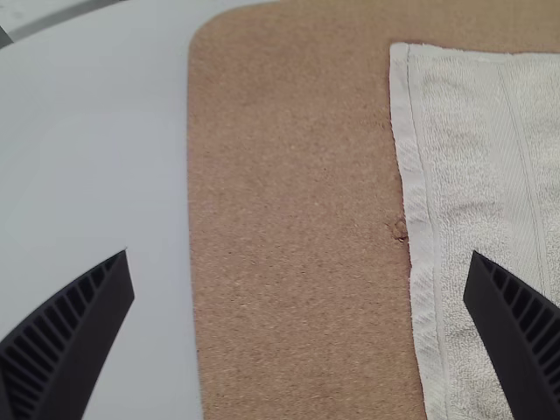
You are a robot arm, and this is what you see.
The surface at (x=32, y=89): how much farther than the surface at (x=427, y=179)?
roughly 4.8cm
am i right that the surface at (x=46, y=307) is further from camera than the surface at (x=172, y=120)
Yes or no?
no
For the log: distance between the surface at (x=172, y=120) and the surface at (x=401, y=277)?
roughly 17.4cm
What's the length of the vector from the surface at (x=46, y=307) to the surface at (x=75, y=228)?
roughly 21.6cm
The surface at (x=427, y=179) and the surface at (x=44, y=59): distance?
roughly 31.8cm
Which is closest to the camera between the surface at (x=75, y=228) and the surface at (x=44, y=59)?
the surface at (x=75, y=228)
Tell me how far into the scene the surface at (x=401, y=277) sits, measured from the camera.
roughly 25.8cm
